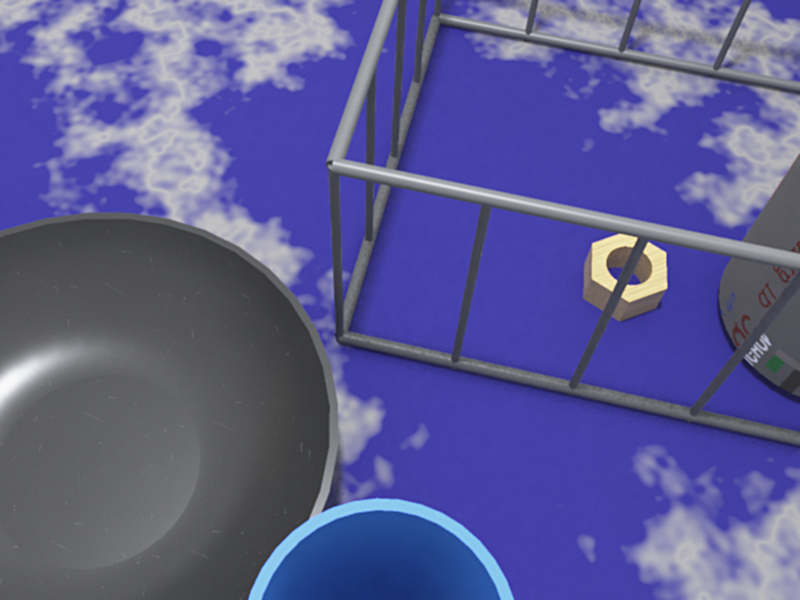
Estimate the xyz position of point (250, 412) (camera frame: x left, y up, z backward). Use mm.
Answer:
(59, -44, -351)

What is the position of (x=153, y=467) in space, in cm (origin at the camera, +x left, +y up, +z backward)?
(9.5, -6.5, -34.5)

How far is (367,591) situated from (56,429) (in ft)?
0.49

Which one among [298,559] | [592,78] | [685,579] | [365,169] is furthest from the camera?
[592,78]

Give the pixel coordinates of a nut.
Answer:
[644,272]

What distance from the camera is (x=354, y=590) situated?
278 millimetres

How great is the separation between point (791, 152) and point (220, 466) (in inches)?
12.38

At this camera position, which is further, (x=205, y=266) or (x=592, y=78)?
(x=592, y=78)

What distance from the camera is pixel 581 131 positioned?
1.465ft

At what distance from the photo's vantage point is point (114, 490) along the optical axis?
1.113 ft

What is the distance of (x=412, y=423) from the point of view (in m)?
0.36

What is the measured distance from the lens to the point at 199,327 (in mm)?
366

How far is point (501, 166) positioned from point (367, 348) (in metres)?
0.12

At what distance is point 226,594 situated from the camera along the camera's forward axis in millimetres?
304

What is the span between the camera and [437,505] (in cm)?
34.5

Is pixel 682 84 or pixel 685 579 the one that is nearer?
pixel 685 579

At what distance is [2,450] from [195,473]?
76mm

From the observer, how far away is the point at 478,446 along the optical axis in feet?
1.18
